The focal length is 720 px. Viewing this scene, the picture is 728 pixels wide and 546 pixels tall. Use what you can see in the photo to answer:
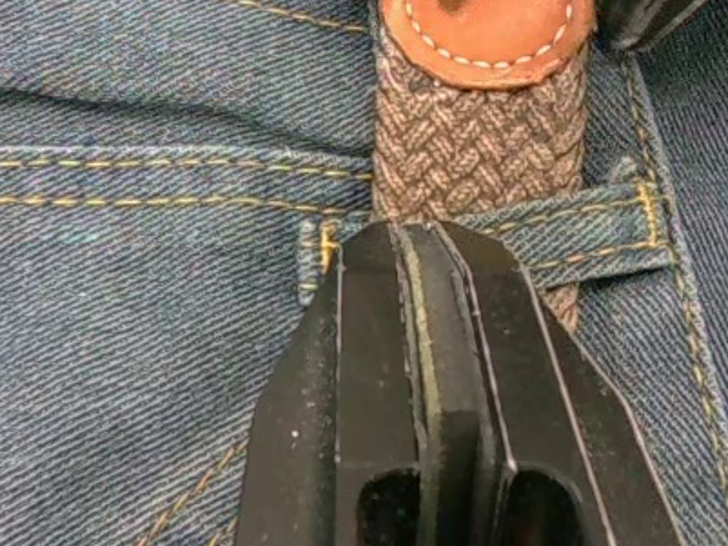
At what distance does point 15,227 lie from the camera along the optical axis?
9.7cm

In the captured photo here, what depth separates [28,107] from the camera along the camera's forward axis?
0.329 feet

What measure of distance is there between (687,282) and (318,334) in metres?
0.055

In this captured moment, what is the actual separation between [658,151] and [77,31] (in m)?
0.085

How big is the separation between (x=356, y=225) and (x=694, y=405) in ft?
0.167

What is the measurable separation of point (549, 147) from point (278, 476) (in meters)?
0.060

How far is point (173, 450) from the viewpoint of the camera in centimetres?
9.1

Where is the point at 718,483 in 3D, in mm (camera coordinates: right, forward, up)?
(44, 88, -26)

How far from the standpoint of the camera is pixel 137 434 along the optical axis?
0.091 m

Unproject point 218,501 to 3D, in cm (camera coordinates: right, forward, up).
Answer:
(-1.7, 8.7, -2.7)

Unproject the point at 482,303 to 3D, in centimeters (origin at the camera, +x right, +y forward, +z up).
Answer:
(1.1, 6.9, -0.3)

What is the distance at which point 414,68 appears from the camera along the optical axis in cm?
9.9

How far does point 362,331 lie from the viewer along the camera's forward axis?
0.067 m

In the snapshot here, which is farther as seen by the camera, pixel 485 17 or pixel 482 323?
pixel 485 17

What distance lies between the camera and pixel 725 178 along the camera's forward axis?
0.340 ft

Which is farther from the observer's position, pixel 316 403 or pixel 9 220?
pixel 9 220

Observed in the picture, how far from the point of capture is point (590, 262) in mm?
95

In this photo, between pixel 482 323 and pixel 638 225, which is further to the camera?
pixel 638 225

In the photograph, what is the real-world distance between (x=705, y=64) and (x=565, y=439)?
76 millimetres

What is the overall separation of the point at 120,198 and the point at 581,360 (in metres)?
0.065

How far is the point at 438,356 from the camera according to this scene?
0.210ft
